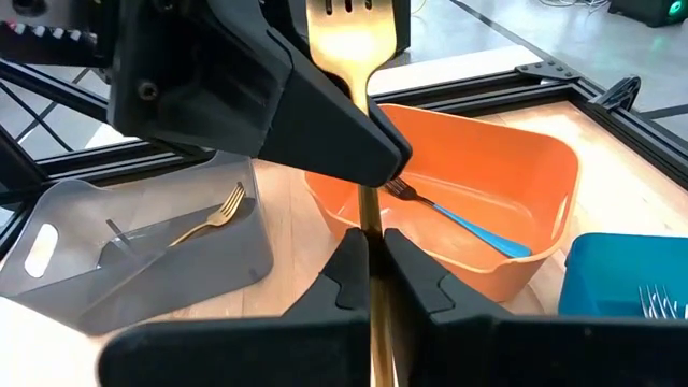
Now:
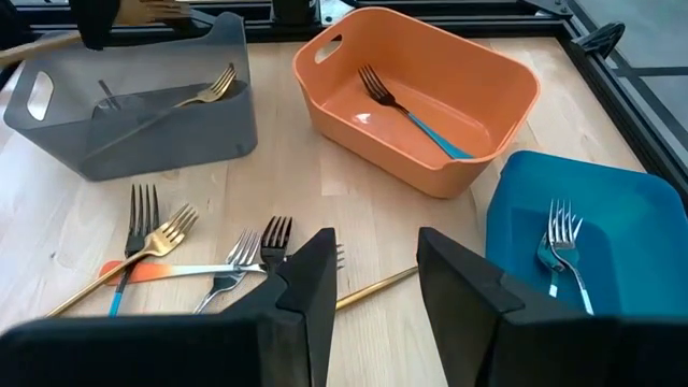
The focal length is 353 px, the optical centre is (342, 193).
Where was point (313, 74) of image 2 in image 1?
[324, 180]
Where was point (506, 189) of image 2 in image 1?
[582, 286]
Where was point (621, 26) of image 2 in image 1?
[637, 79]
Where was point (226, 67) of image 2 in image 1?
[234, 186]
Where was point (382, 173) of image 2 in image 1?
hidden
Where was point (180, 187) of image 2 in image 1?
hidden
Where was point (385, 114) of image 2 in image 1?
[409, 210]
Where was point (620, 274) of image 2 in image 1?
out of view
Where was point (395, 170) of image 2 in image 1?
hidden
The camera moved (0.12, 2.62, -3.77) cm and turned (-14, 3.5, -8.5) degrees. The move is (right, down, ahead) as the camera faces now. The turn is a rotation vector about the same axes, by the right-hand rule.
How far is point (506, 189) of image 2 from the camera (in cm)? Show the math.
Same point in image 1: (582, 286)
Lens distortion: small
With the camera's turn undone = (582, 286) rotated by (14, -3.5, 8.5) degrees = (534, 226)
Disparity in y = 226 - 189 = 37 px
Pixels from centre = 226 - 193 = 33 px
Depth = (focal length * move down - pixels from centre * move ahead) / disparity = (353 * 2.62 - 33 * (-3.77)) / 37 = (924.86 - (-124.41)) / 37 = 1049.27 / 37 = 28.4 cm
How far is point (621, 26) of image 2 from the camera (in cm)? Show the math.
Same point in image 1: (637, 79)
Lens distortion: small
With the camera's turn undone = (637, 79) rotated by (14, -3.5, 8.5) degrees = (649, 31)
Disparity in x = 649 - 621 = 28 px
Pixels from centre = 649 - 342 = 307 px
Depth = (focal length * move right - pixels from centre * move ahead) / disparity = (353 * 0.12 - 307 * (-3.77)) / 28 = (42.36 - (-1157.39)) / 28 = 1199.75 / 28 = 42.8 cm
